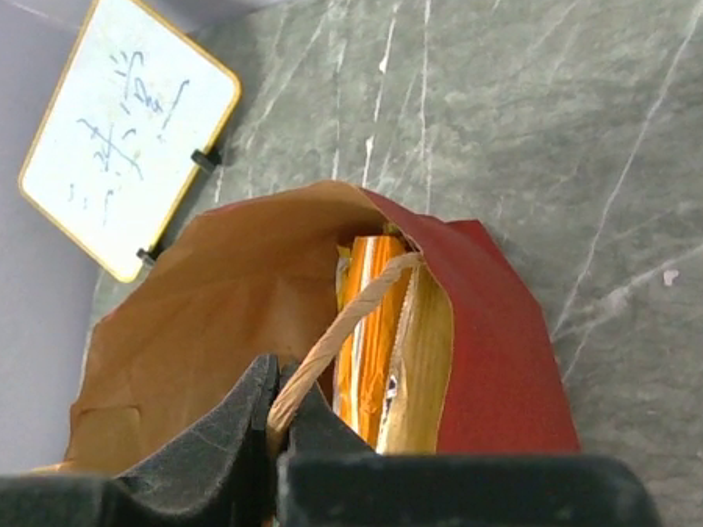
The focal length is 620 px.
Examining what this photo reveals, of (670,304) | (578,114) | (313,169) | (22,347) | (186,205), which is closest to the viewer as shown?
(670,304)

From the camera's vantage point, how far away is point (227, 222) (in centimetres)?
35.4

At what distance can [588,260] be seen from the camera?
0.413 meters

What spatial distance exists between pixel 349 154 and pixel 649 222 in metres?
0.272

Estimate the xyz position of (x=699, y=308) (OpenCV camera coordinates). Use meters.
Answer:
(0.200, 0.027, 0.366)

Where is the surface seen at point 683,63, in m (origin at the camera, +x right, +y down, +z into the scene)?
(0.202, -0.122, 0.394)

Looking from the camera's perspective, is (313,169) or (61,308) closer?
(313,169)

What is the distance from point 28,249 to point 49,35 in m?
0.304

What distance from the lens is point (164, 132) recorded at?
2.298ft

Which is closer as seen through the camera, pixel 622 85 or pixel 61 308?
pixel 622 85

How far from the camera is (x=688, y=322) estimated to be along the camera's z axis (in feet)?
1.209

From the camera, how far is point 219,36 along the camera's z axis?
2.471 feet

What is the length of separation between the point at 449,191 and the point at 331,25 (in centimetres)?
23.7

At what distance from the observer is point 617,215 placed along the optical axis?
1.329 ft

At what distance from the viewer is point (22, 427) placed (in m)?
0.861

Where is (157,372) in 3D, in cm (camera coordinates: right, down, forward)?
(-12.8, 7.2, 39.3)

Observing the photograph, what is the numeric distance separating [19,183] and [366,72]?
0.499 m

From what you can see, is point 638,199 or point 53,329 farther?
point 53,329

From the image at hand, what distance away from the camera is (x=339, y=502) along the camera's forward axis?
0.031 m

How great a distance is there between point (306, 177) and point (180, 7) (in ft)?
1.031

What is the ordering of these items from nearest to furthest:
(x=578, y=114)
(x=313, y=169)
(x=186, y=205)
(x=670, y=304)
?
(x=670, y=304)
(x=578, y=114)
(x=313, y=169)
(x=186, y=205)

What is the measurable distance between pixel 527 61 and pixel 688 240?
0.578ft

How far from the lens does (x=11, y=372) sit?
2.771 feet
